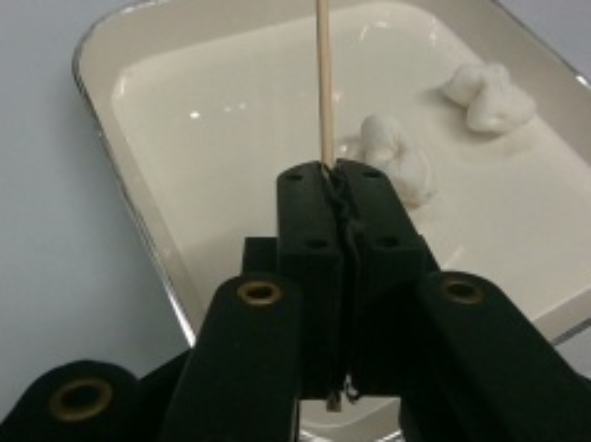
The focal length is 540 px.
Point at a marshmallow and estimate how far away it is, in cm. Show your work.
Location: (391, 151)
Edges: (364, 123), (432, 192)
Apparent size = sqrt((432 - 364)^2 + (192 - 123)^2) = 97 px
Physical size ≈ 3.0 cm
Depth = focal length * physical size / apparent size = 540 * 3.0 / 97 = 16.7 cm
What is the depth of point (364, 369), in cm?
7.8
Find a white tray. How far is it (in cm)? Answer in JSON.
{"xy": [562, 213], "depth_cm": 16.5}
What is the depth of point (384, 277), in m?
0.076
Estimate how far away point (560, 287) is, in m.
0.151
